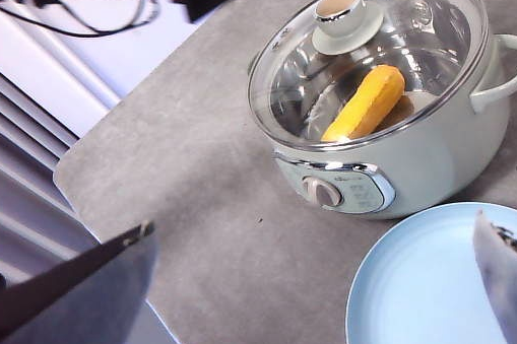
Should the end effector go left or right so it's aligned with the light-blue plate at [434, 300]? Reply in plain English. Relative to the end effector, the light-blue plate at [434, 300] falls on the right.
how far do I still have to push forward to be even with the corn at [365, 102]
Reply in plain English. The remaining forward travel before the fingers are even with the corn at [365, 102] is 33.8 cm.
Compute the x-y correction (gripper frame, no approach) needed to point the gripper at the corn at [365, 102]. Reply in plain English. The sideways and vertical offset from the gripper's axis to the corn at [365, 102] is 4.7 cm to the right and 5.6 cm down.
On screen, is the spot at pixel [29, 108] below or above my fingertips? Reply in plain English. In the 2D image, the spot at pixel [29, 108] is above the fingertips.
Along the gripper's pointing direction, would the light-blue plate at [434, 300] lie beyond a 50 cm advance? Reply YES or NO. NO.
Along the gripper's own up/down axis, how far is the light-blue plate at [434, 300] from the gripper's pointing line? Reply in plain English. The tool-frame vertical offset from the gripper line to the light-blue plate at [434, 300] comes out to 19.5 cm down.
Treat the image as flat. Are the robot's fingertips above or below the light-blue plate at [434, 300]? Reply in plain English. The robot's fingertips appear above the light-blue plate at [434, 300] in the image.
